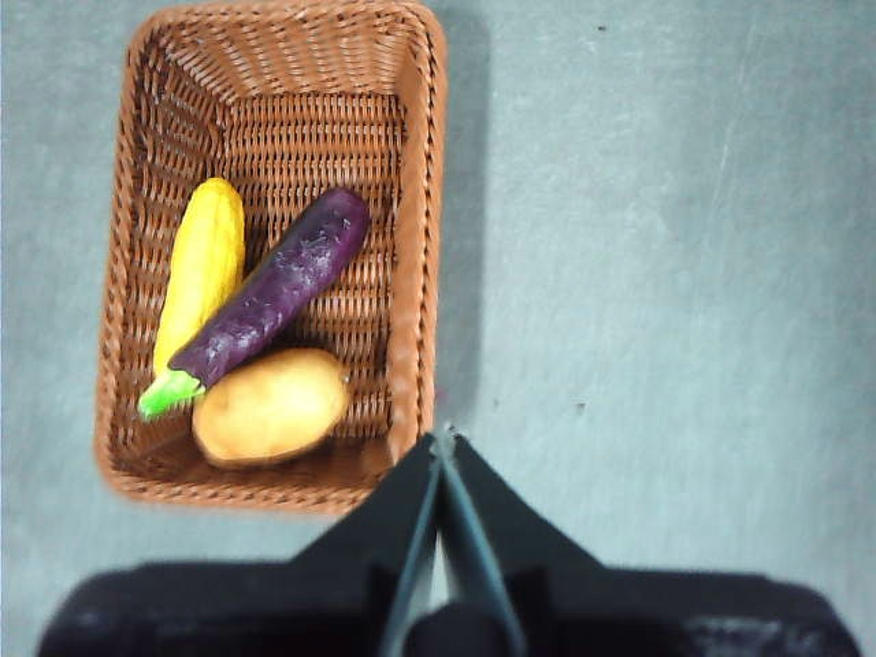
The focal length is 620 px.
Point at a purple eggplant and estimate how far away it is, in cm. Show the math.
Pixel: (275, 290)
Endpoints: (176, 403), (361, 199)
Size in the image = √((361 − 176)² + (403 − 199)²) = 275 px
True size ≈ 15.1 cm
Depth = focal length × true size ÷ size in the image = 620 × 15.1 ÷ 275 = 34.0 cm
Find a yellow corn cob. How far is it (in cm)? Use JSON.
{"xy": [200, 268], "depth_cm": 35.8}
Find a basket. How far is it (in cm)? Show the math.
Pixel: (412, 274)
Endpoints: (108, 246), (436, 260)
Size in the image = √((436 − 108)² + (260 − 246)²) = 328 px
True size ≈ 18.4 cm
Depth = focal length × true size ÷ size in the image = 620 × 18.4 ÷ 328 = 34.8 cm
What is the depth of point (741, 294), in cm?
38.4
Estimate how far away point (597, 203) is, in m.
0.40
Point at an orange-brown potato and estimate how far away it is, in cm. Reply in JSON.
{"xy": [270, 405], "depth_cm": 32.8}
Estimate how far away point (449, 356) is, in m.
0.40
